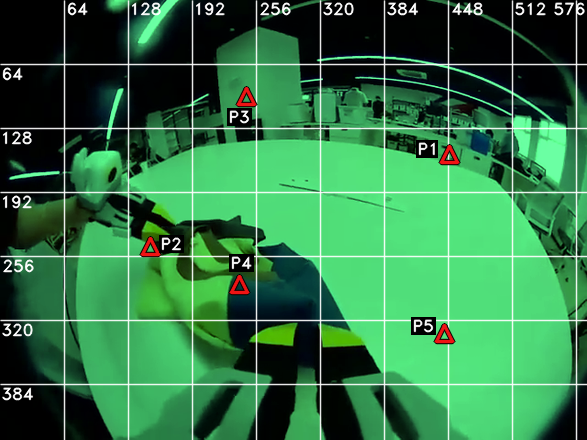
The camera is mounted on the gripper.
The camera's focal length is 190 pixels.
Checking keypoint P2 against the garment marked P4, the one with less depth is the garment marked P4.
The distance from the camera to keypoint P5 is 14 cm.
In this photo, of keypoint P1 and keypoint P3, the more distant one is keypoint P3.
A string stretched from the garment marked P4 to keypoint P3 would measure 312 cm.
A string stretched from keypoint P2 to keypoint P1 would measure 234 cm.
